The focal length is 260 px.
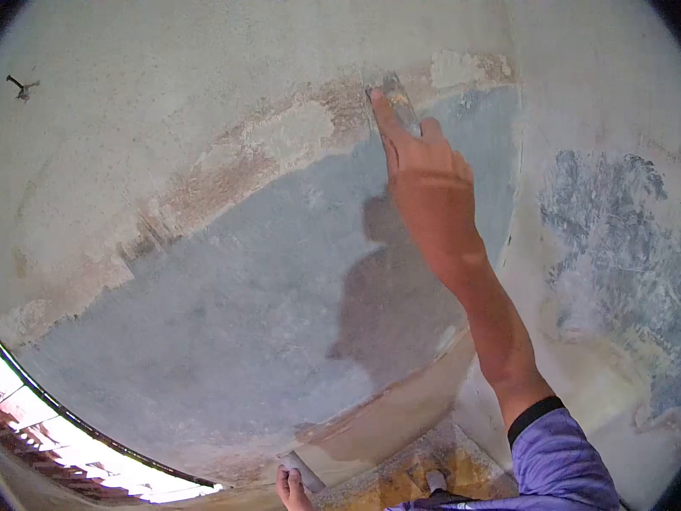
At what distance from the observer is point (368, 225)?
321 millimetres

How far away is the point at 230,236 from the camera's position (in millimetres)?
239

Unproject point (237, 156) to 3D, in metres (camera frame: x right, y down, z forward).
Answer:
(-0.092, -0.089, 0.208)

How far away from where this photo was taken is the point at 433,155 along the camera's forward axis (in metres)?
0.191

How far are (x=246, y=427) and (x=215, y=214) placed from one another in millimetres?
408

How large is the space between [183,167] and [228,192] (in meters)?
0.050

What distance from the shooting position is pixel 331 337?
1.255ft

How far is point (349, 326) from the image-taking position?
0.390 meters

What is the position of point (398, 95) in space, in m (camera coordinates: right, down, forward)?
(0.058, -0.161, 0.223)

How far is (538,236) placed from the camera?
485 mm

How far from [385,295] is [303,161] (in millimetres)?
240

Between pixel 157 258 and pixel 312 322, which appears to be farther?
pixel 312 322

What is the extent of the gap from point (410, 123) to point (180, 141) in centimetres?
21.4

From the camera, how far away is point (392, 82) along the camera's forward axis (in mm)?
220

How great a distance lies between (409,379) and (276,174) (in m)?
0.622

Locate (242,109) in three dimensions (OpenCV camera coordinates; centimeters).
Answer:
(-8.5, -12.7, 19.0)

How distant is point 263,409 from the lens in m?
0.388

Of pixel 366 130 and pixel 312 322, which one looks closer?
pixel 366 130

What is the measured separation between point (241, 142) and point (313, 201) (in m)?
0.097

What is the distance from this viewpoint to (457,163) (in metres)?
0.193
